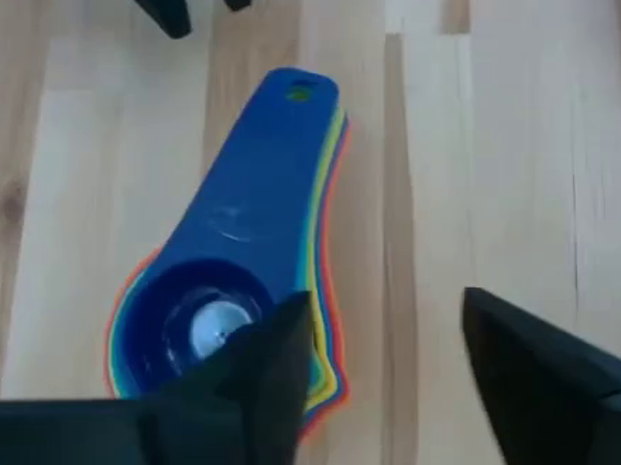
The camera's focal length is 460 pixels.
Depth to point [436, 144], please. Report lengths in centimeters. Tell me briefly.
Roughly 23 centimetres from the viewpoint.
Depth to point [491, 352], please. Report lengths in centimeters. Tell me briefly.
Roughly 9 centimetres from the viewpoint.
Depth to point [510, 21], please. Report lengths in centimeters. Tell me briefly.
Roughly 24 centimetres from the viewpoint.
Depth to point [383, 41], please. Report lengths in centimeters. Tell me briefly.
Roughly 24 centimetres from the viewpoint.
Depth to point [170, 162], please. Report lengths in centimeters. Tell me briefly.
Roughly 23 centimetres from the viewpoint.
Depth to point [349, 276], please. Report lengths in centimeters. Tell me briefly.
Roughly 22 centimetres from the viewpoint.
